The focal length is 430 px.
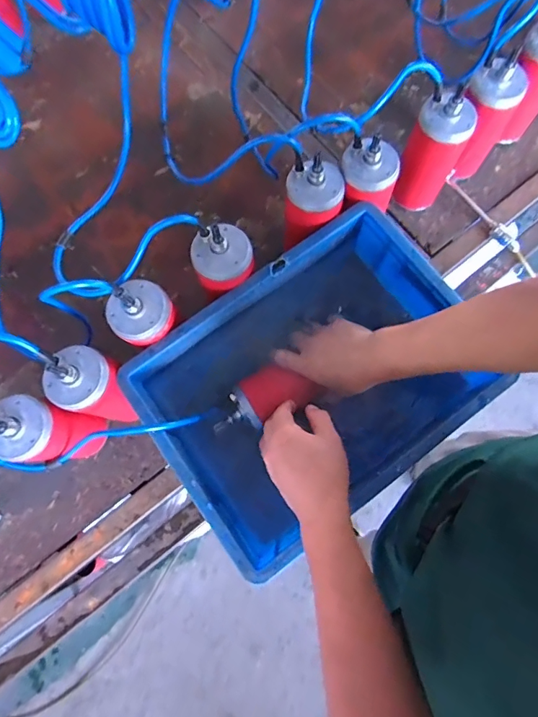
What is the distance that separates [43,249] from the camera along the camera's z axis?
0.72 meters

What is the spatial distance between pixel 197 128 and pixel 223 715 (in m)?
1.49

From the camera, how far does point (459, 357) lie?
0.44 meters

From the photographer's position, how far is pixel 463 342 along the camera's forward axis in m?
0.43

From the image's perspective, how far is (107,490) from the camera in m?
0.65

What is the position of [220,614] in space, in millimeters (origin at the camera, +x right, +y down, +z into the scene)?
(-143, 755, 1320)

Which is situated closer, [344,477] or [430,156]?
[344,477]

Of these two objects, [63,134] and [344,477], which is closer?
[344,477]

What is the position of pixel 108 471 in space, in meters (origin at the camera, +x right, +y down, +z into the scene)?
(-0.234, 0.164, 0.648)

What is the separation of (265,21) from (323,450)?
0.83 m

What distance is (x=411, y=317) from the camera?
2.043 feet

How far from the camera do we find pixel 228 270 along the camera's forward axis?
1.742 feet

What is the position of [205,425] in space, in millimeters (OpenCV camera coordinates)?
(-89, 94, 619)

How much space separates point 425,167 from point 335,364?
0.48 metres

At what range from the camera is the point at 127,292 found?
51.8 cm

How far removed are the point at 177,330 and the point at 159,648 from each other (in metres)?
1.19

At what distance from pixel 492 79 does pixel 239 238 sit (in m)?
0.41

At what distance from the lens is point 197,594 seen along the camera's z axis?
52.85 inches

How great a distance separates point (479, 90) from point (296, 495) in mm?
570

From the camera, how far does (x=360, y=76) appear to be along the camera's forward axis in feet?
2.56

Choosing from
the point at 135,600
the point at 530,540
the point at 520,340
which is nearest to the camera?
the point at 530,540

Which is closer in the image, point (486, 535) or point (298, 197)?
point (486, 535)

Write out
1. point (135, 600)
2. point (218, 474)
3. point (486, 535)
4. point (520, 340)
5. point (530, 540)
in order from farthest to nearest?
point (135, 600) > point (218, 474) > point (520, 340) > point (486, 535) > point (530, 540)
